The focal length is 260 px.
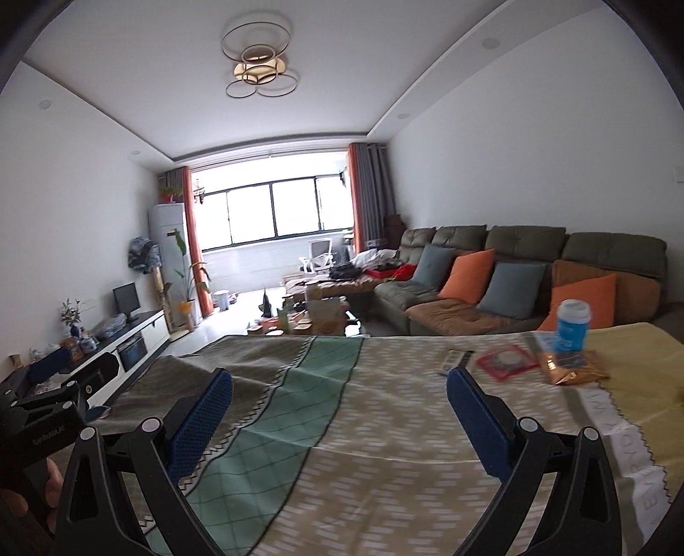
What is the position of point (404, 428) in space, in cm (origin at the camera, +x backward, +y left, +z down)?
(-23.4, -6.7, 13.4)

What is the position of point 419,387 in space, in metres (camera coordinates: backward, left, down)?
(-0.296, -0.099, 0.113)

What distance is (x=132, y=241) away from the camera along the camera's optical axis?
2.444 metres

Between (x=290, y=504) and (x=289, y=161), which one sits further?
(x=289, y=161)

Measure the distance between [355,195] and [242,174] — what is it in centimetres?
228.6

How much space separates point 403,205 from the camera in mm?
3537

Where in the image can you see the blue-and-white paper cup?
(572, 328)

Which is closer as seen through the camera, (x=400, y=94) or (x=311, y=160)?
(x=400, y=94)

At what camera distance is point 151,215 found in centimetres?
283.6

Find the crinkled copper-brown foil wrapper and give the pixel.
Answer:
[572,371]

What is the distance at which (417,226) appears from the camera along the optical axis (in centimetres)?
324.9

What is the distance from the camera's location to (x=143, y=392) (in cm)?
29.9

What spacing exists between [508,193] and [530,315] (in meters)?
1.087

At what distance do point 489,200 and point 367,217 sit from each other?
2111 millimetres

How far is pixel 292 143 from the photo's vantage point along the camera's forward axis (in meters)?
3.243

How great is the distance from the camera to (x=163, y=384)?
32.6cm

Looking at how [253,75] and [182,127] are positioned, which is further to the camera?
[182,127]

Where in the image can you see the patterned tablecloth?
(342, 449)

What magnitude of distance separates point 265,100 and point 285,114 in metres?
0.443

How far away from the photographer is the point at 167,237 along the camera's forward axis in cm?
288.1
